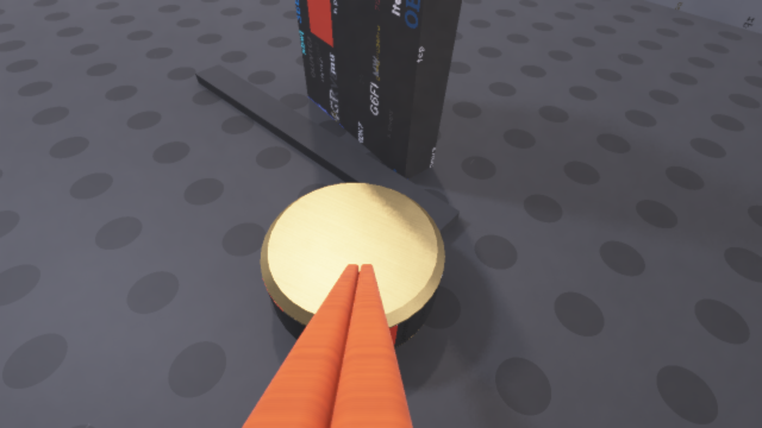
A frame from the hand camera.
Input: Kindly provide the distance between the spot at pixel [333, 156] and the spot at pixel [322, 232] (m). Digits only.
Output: 0.09
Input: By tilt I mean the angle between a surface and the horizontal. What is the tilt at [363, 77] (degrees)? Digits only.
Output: 90
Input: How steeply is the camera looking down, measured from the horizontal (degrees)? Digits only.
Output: 49
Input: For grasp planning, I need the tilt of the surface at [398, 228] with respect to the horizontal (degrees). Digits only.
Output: 0
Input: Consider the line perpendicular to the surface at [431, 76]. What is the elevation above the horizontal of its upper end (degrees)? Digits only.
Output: 0
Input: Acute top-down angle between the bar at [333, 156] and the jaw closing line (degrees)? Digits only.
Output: 42
